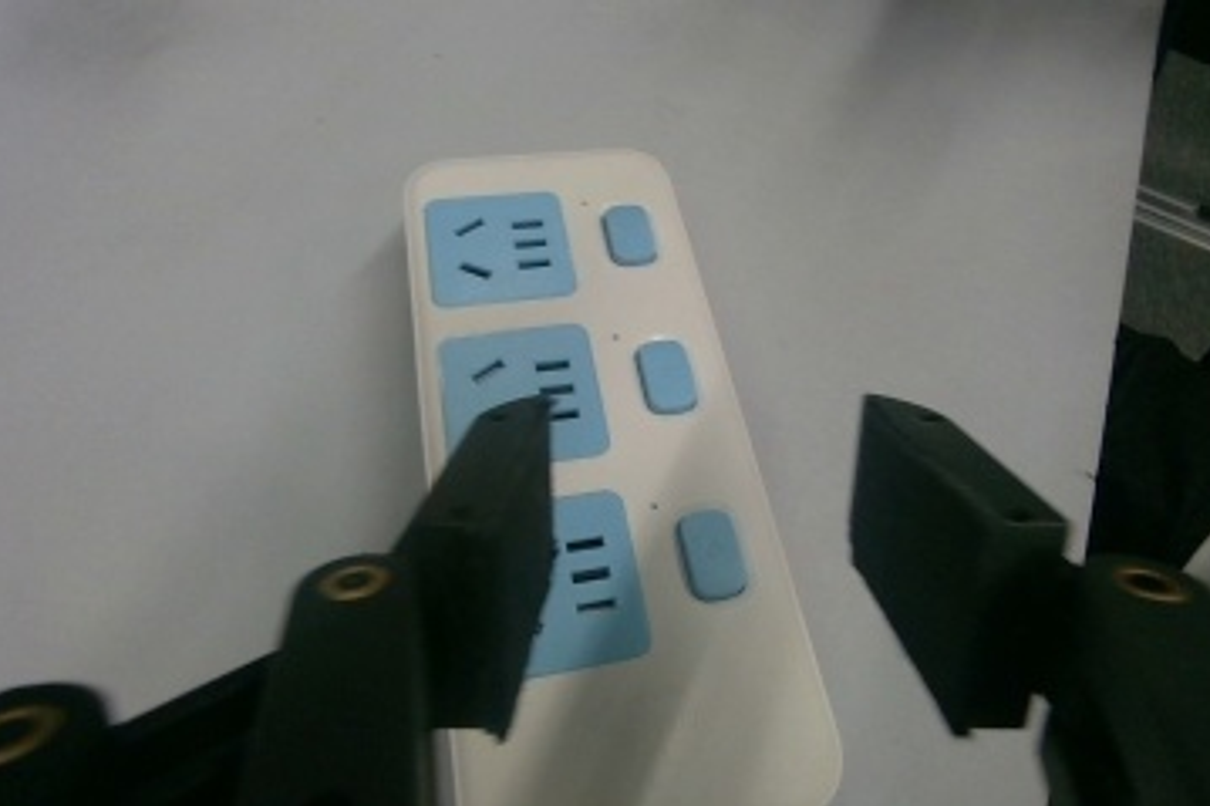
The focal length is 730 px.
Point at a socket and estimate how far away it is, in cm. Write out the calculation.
Position in the image: (500, 247)
Edges: (431, 254), (569, 242)
Size in pixels = √((569 - 431)² + (254 - 242)²) = 139 px
Real size ≈ 3.3 cm
Depth = focal length × real size / size in pixels = 730 × 3.3 / 139 = 17.3 cm
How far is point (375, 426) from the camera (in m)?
0.187
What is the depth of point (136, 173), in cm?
21.7
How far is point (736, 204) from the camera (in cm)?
23.5
